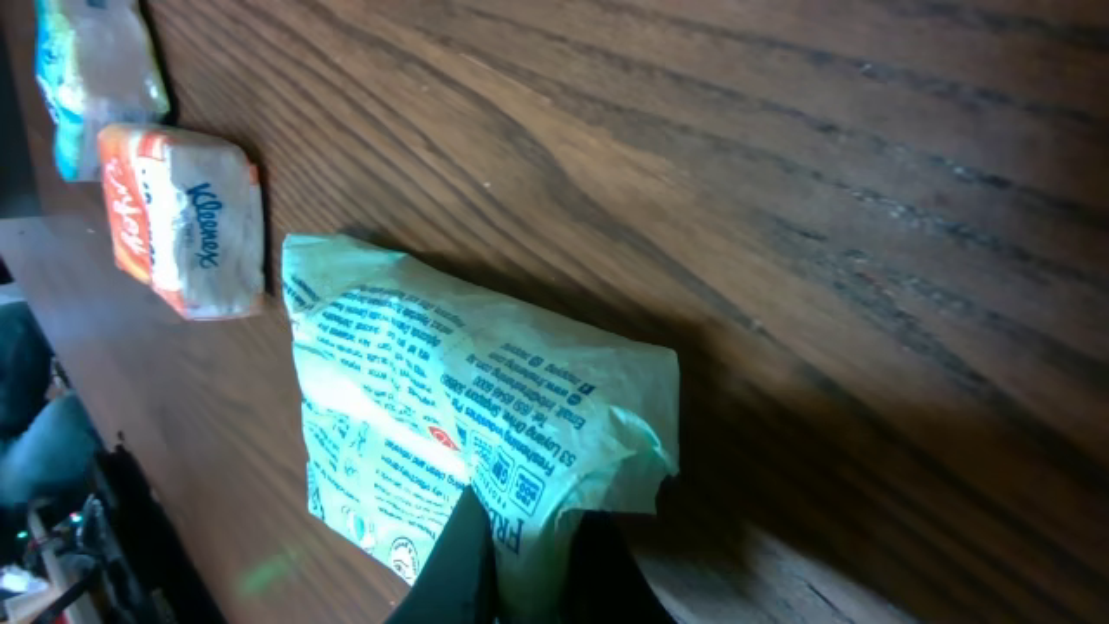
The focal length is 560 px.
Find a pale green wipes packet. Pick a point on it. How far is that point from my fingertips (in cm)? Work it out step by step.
Where the fingertips would meet: pixel (548, 516), depth ≈ 9.5 cm
Pale green wipes packet: pixel (472, 390), depth ≈ 8.8 cm
Ahead = object depth - fingertip depth = 8.8 - 9.5 = -0.7 cm
Right of the fingertips ≈ -1.2 cm
Down from the fingertips ≈ -2.2 cm
Distance = √(ahead² + right² + down²) = √((-0.7)² + (-1.2)² + (-2.2)²) = 2.6 cm
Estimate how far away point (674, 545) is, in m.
0.102
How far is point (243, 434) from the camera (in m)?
0.240
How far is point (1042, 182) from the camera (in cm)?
5.9
